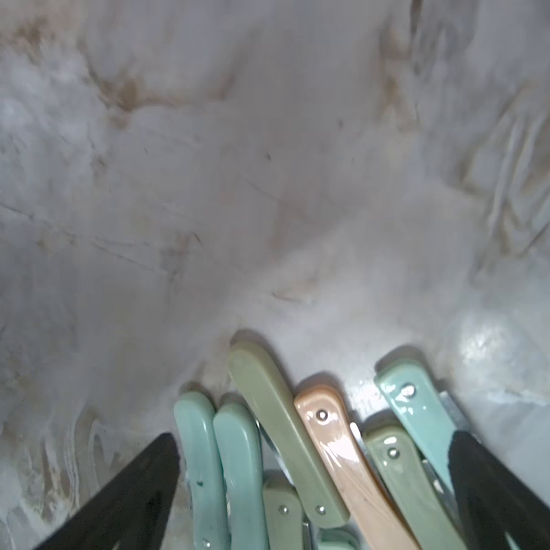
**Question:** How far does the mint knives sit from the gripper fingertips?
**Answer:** 9.1 cm, roughly.

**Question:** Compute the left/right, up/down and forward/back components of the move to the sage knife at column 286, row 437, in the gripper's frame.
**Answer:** The gripper should go 1.5 cm left, 4.8 cm down and 4.0 cm forward.

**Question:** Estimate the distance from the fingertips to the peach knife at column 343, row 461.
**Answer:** The peach knife at column 343, row 461 is 6.4 cm away.

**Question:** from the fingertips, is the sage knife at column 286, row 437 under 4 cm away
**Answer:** no

